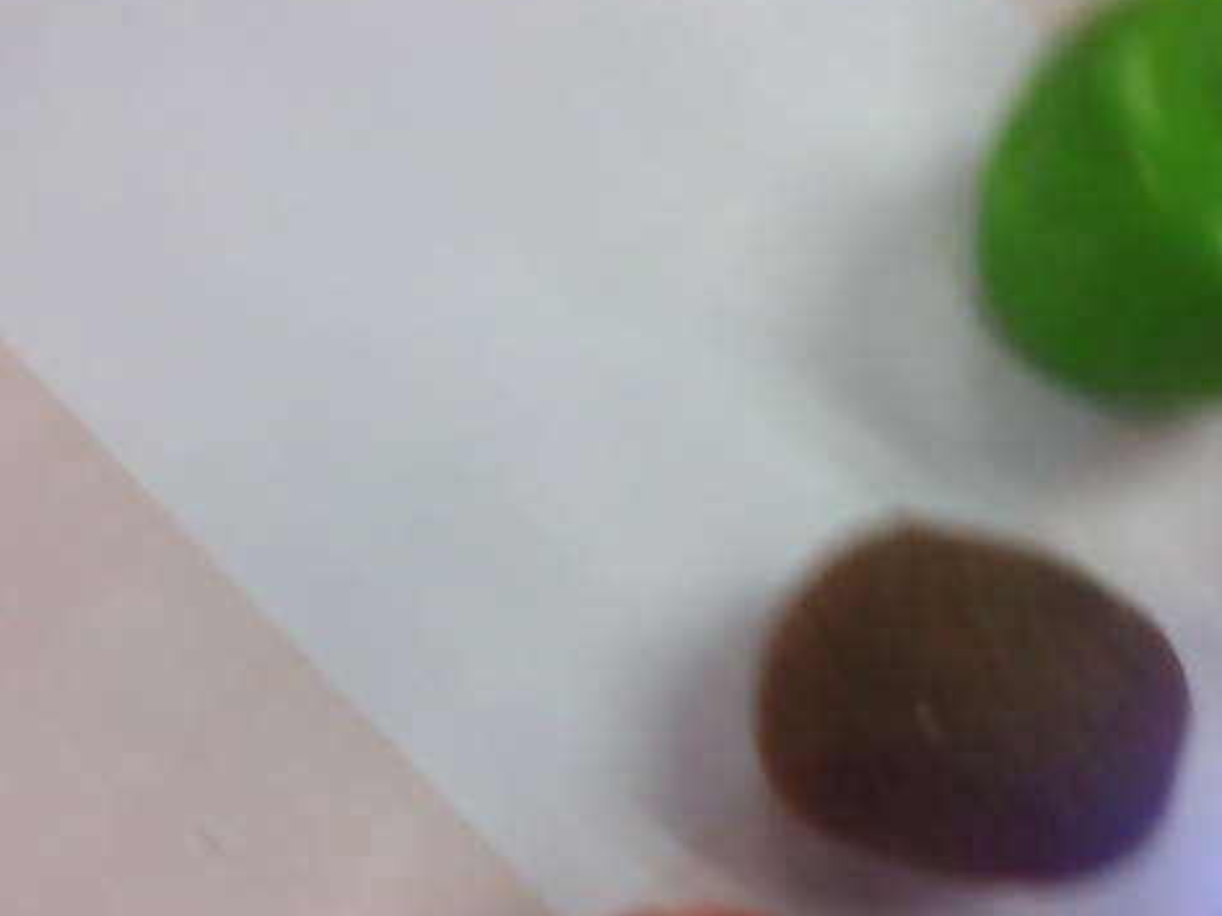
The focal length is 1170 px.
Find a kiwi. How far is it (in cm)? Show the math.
Position in the image: (971, 712)
Opposite edges: (772, 641), (1173, 775)
Apparent span = √((1173 - 772)² + (775 - 641)²) = 423 px
Real span ≈ 6.6 cm
Depth = focal length · real span / apparent span = 1170 · 6.6 / 423 = 18.3 cm
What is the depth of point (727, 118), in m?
0.26
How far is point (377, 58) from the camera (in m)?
0.25
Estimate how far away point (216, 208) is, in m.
0.23
